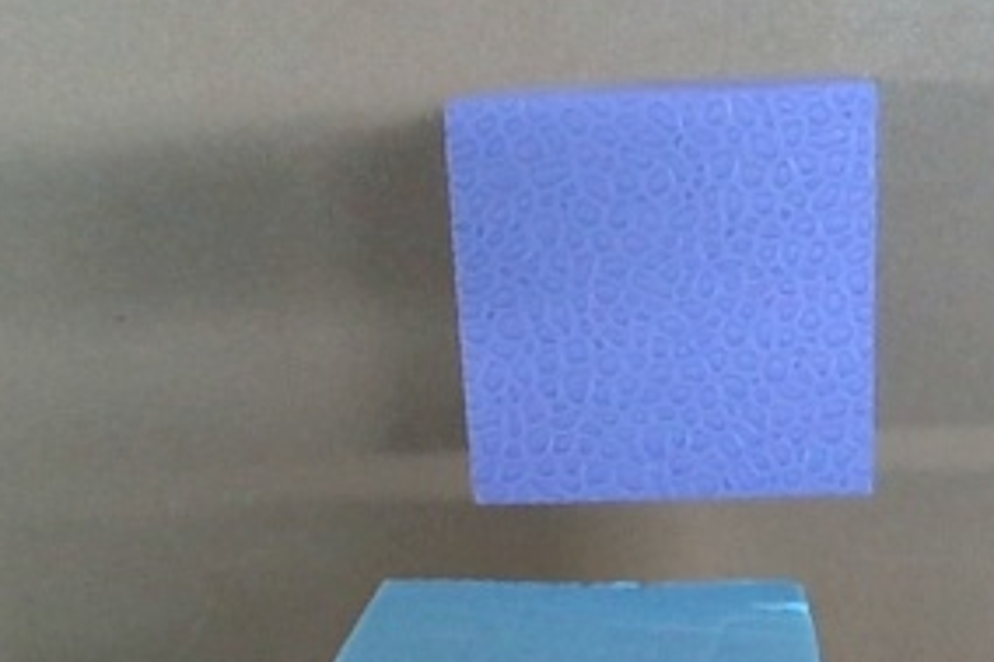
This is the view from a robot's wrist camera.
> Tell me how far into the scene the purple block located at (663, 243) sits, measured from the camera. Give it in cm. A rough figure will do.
Roughly 18 centimetres.
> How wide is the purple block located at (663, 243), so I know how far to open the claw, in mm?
My estimate is 57 millimetres.
